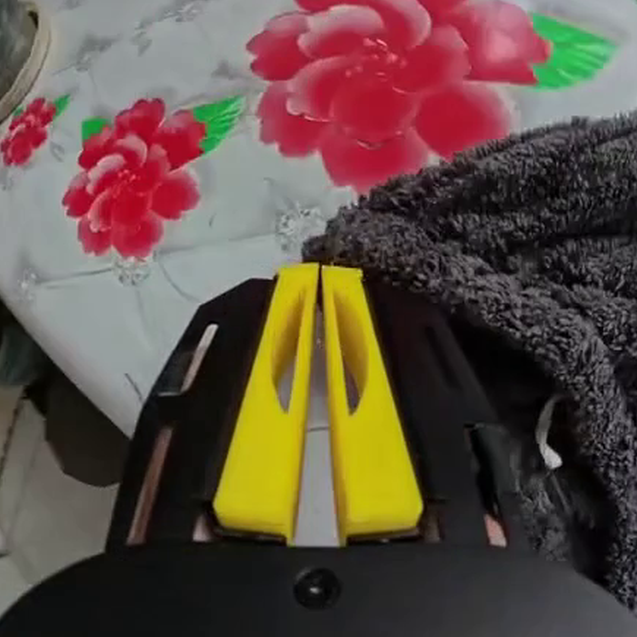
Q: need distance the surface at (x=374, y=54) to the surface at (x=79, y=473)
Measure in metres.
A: 0.954 m
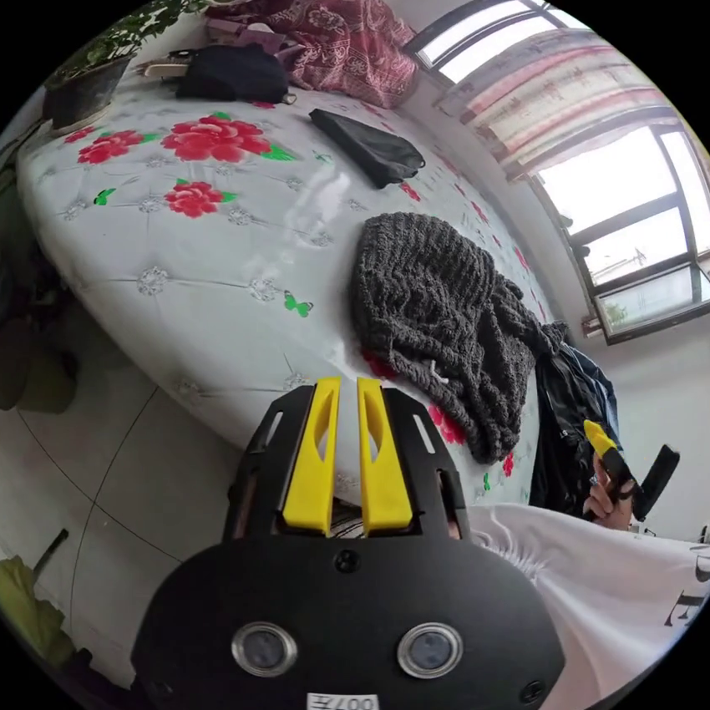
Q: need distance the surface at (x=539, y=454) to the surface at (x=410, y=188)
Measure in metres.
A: 0.920 m
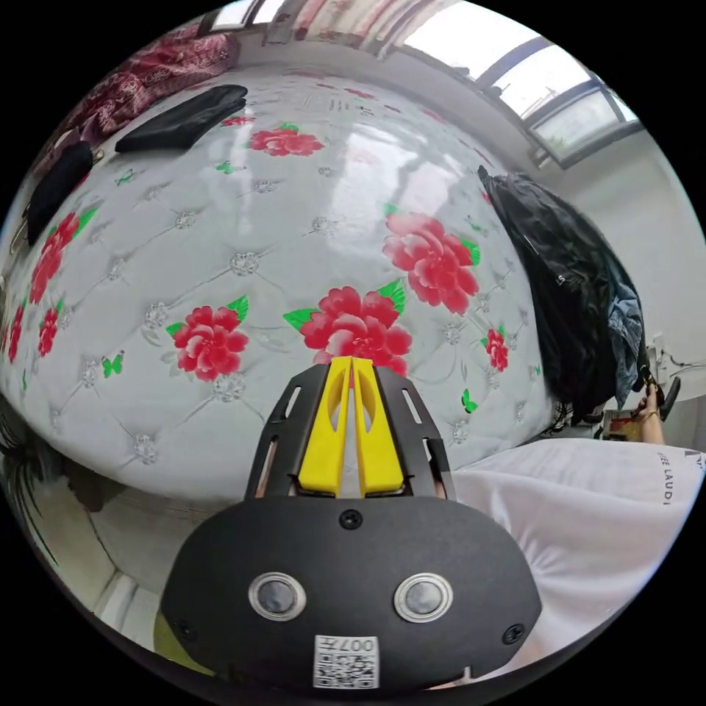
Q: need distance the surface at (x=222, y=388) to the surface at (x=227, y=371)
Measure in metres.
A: 0.018 m
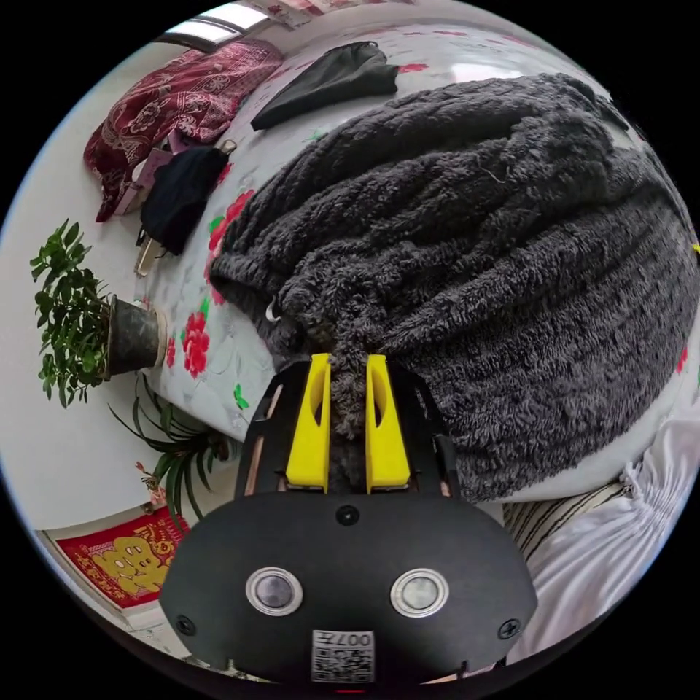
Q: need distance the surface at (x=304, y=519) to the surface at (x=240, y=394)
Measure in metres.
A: 0.281 m
